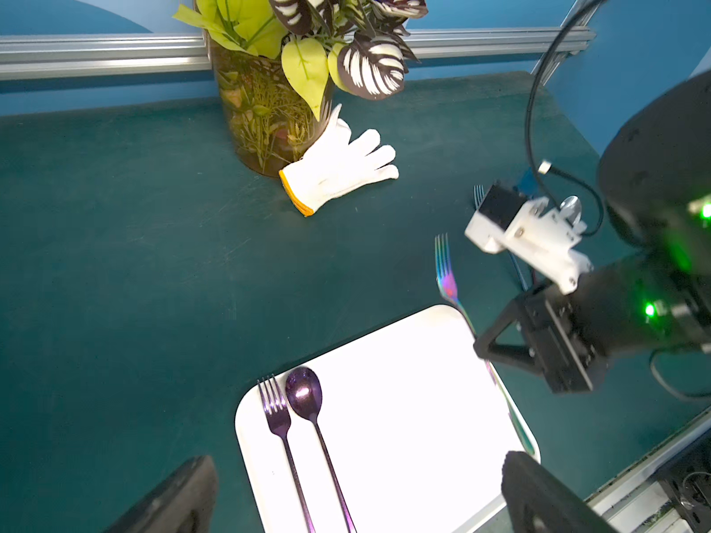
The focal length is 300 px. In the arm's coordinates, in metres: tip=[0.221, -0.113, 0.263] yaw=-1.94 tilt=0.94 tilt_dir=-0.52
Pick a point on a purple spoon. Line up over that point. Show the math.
Purple spoon: pixel (304, 393)
Going straight down, the gripper lands at: (312, 446)
Error right in the image ≈ -0.013 m
Error up in the image ≈ 0.048 m
Image right, in the arm's axes = (cos(yaw), sin(yaw)) = (cos(-1.94), sin(-1.94)) = (-0.361, -0.933)
Image up, in the arm's axes = (-sin(yaw), cos(yaw)) = (0.933, -0.361)
Move = error right · image right + error up · image up = -0.013 · (-0.361, -0.933) + 0.048 · (0.933, -0.361) = (0.049, -0.005) m
Target = tip + move = (0.221, -0.113) + (0.049, -0.005) = (0.270, -0.118) m
Length of the move = √(0.049² + (-0.005)²) = 0.049 m
Lined up to begin with (within 0.02 m)? 0.049 ≥ 0.02, so no
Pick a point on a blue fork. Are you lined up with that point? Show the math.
Blue fork: pixel (446, 282)
Going straight down, the gripper lands at: (312, 446)
Error right in the image ≈ 0.175 m
Error up in the image ≈ 0.192 m
Image right, in the arm's axes = (cos(yaw), sin(yaw)) = (cos(-1.94), sin(-1.94)) = (-0.361, -0.933)
Image up, in the arm's axes = (-sin(yaw), cos(yaw)) = (0.933, -0.361)
Move = error right · image right + error up · image up = 0.175 · (-0.361, -0.933) + 0.192 · (0.933, -0.361) = (0.116, -0.233) m
Target = tip + move = (0.221, -0.113) + (0.116, -0.233) = (0.337, -0.346) m
Length of the move = √(0.116² + (-0.233)²) = 0.260 m
Lined up (within 0.02 m)? 0.260 ≥ 0.02, so no
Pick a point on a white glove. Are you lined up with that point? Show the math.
White glove: pixel (339, 165)
Going straight down, the gripper lands at: (312, 446)
Error right in the image ≈ 0.017 m
Error up in the image ≈ 0.351 m
Image right, in the arm's axes = (cos(yaw), sin(yaw)) = (cos(-1.94), sin(-1.94)) = (-0.361, -0.933)
Image up, in the arm's axes = (-sin(yaw), cos(yaw)) = (0.933, -0.361)
Move = error right · image right + error up · image up = 0.017 · (-0.361, -0.933) + 0.351 · (0.933, -0.361) = (0.321, -0.143) m
Target = tip + move = (0.221, -0.113) + (0.321, -0.143) = (0.542, -0.256) m
Length of the move = √(0.321² + (-0.143)²) = 0.351 m
Lined up (within 0.02 m)? 0.351 ≥ 0.02, so no
